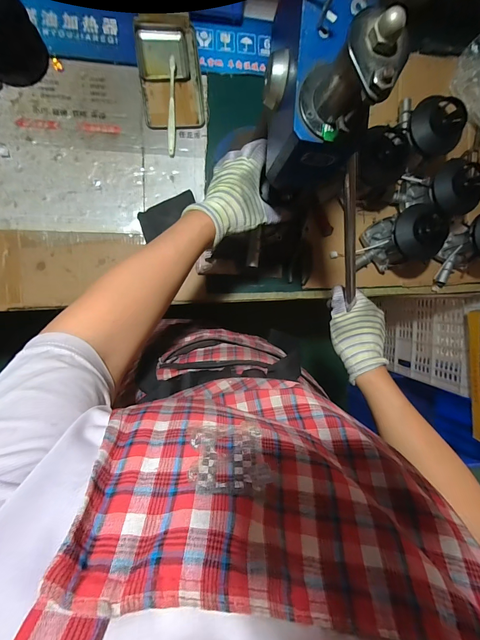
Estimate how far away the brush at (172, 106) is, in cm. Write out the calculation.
Opposite edges: (171, 55), (171, 157)
Actual size across the view ≈ 20.0 cm
Size in the image = 157 − 55 = 102 px
Focal length ≈ 290 px
Depth = focal length × actual size ÷ size in the image = 290 × 20.0 ÷ 102 = 56.9 cm
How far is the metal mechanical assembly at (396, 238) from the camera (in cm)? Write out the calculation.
Opposite edges: (356, 253), (450, 229)
Actual size across the view ≈ 20.2 cm
Size in the image = √((450 − 356)² + (253 − 229)²) = 97 px
Depth = focal length × actual size ÷ size in the image = 290 × 20.2 ÷ 97 = 60.4 cm
